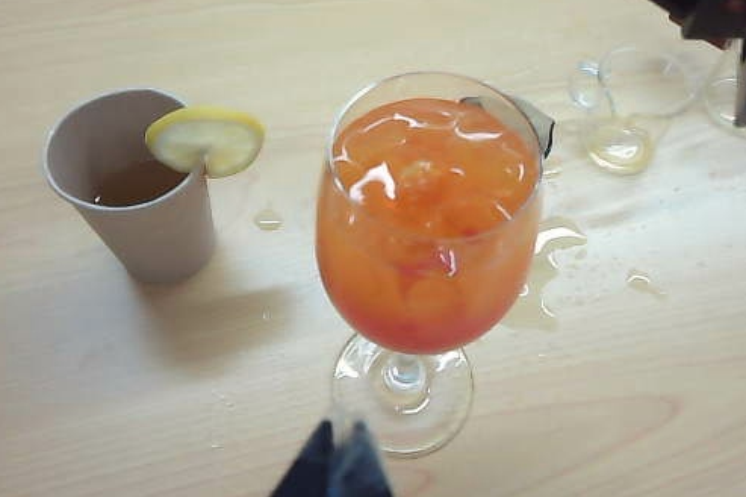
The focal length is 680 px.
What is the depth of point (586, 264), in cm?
41.3
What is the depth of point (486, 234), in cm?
19.6
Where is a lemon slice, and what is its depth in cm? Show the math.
Position in the image: (223, 138)
Endpoints: (146, 141), (262, 141)
Apparent span = 262 - 146 = 116 px
Real span ≈ 5.3 cm
Distance = focal length · real span / apparent span = 680 · 5.3 / 116 = 31.1 cm
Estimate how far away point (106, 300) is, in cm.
38.4
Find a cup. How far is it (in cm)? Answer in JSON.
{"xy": [156, 226], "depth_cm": 33.1}
